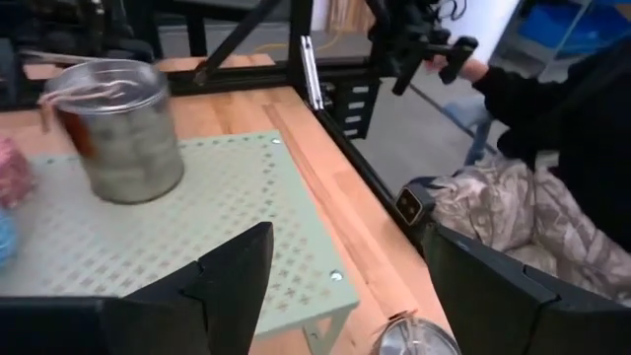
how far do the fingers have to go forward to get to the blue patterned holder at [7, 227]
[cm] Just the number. 9.1
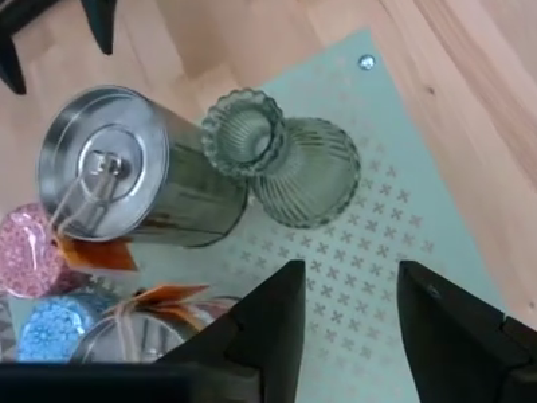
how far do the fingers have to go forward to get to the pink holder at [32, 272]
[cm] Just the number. 14.5
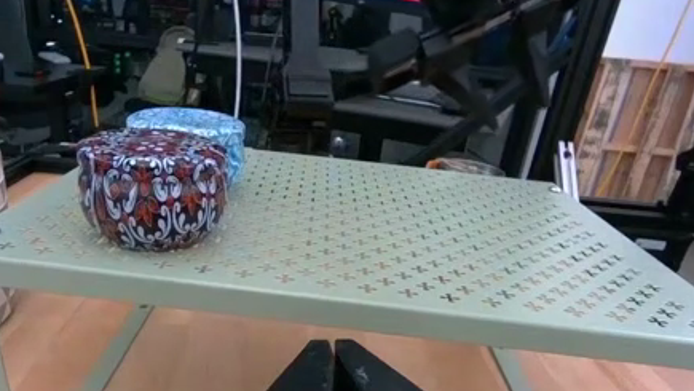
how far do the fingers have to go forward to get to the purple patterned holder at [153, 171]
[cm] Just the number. 8.6
